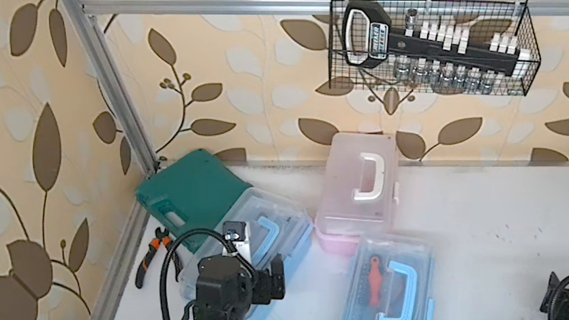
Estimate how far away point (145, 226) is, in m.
1.13
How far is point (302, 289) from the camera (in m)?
1.05
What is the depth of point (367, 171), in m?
1.05
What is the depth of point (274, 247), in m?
0.94
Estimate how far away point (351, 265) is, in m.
0.99
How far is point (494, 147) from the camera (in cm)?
122.2
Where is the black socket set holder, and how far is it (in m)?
(420, 52), 0.872 m
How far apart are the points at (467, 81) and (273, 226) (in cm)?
44.6
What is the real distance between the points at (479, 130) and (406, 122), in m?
0.18
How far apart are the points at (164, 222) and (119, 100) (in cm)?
28.2
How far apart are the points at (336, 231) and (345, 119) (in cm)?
29.8
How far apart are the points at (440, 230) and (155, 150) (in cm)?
72.6
